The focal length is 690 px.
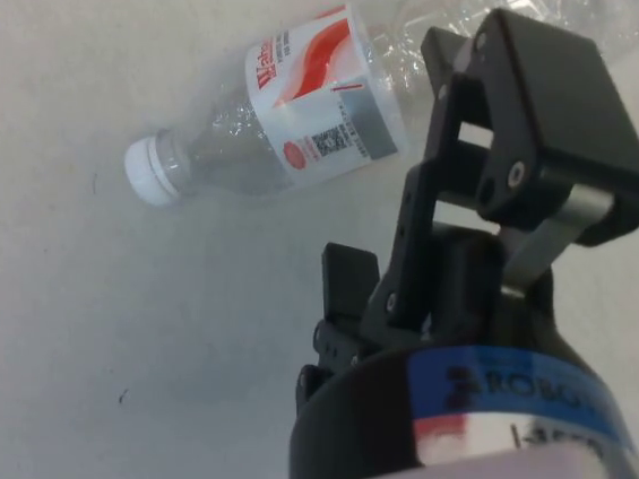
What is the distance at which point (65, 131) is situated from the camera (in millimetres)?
339

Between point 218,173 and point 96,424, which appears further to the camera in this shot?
point 96,424

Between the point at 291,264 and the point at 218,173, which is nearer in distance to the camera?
the point at 218,173

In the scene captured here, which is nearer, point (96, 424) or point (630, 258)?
point (630, 258)

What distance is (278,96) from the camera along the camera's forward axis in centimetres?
26.9

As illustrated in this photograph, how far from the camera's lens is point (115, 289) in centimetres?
40.6

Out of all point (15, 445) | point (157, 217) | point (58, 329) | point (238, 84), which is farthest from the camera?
point (15, 445)

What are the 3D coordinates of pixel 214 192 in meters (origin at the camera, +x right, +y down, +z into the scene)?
(-0.056, -0.025, 0.365)

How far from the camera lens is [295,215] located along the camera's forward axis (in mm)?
376

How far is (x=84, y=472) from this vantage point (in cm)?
52.0

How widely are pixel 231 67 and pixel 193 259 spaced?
0.120m

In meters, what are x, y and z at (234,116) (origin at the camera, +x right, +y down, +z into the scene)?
(-0.034, -0.049, 0.278)

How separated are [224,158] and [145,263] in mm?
129

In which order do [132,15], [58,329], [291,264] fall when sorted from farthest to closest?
[58,329] → [291,264] → [132,15]

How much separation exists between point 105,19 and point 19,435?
32.2cm

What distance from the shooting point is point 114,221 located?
375 mm

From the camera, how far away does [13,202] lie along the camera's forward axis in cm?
36.5

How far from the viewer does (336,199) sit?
0.370 m

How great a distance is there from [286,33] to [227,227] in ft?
0.423

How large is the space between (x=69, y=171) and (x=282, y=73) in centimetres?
14.4

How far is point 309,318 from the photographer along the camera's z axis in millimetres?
425

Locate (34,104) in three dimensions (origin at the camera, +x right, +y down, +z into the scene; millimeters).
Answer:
(-136, -64, 330)

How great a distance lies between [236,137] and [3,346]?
0.248 metres
